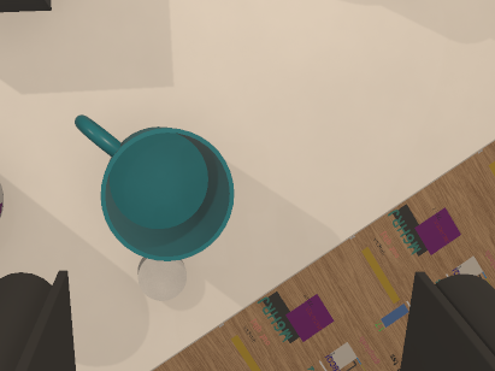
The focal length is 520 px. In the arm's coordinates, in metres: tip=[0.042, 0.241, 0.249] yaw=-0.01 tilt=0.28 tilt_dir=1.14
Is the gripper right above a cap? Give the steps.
Cap: at (161, 278)
Where the gripper would land: (151, 169)
Gap right in the image ≈ 0.007 m
Gap up in the image ≈ -0.088 m
Image right, in the arm's axes = (cos(yaw), sin(yaw)) = (cos(-0.01), sin(-0.01)) = (1.000, -0.010)
Image up, in the arm's axes = (-sin(yaw), cos(yaw)) = (0.010, 1.000)
Move = gap right × image right + gap up × image up = 0.007 × (1.000, -0.010) + (-0.088) × (0.010, 1.000) = (0.006, -0.088) m
Goal = tip + move = (0.042, 0.241) + (0.006, -0.088) = (0.048, 0.153) m
Length of the move = √(0.006² + (-0.088)²) = 0.088 m
Lined up (within 0.02 m)? 0.088 ≥ 0.02, so no
